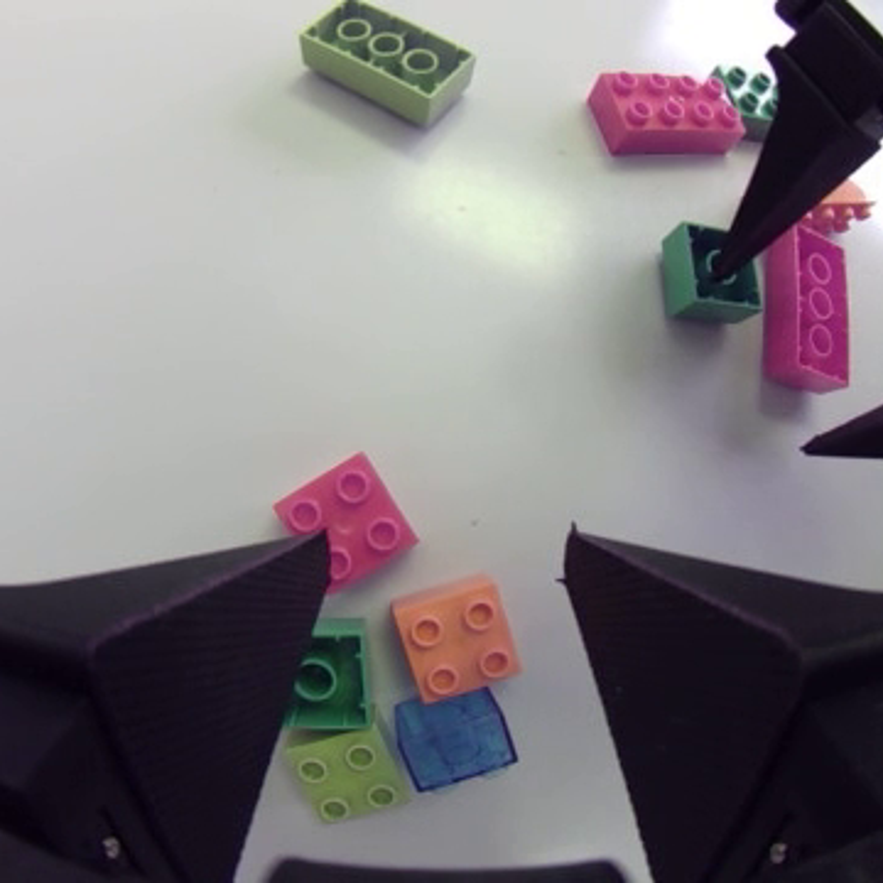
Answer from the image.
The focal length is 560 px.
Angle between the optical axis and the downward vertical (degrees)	8
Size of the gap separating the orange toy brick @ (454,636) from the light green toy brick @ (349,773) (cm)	1.7
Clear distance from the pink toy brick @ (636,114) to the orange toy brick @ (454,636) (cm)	16.2
